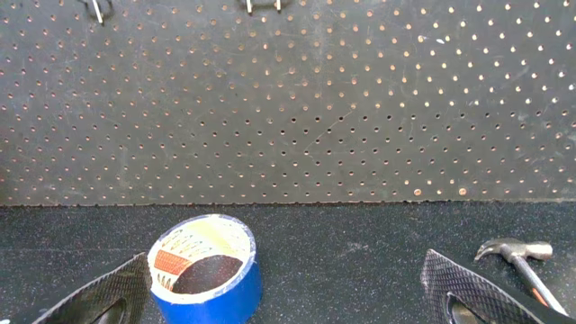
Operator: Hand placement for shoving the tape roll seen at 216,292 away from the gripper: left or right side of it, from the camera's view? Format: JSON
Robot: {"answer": "right"}
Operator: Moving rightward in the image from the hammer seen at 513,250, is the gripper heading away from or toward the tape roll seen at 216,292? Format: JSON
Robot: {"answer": "away from"}
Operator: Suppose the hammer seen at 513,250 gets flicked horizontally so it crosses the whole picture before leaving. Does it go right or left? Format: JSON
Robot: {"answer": "left"}
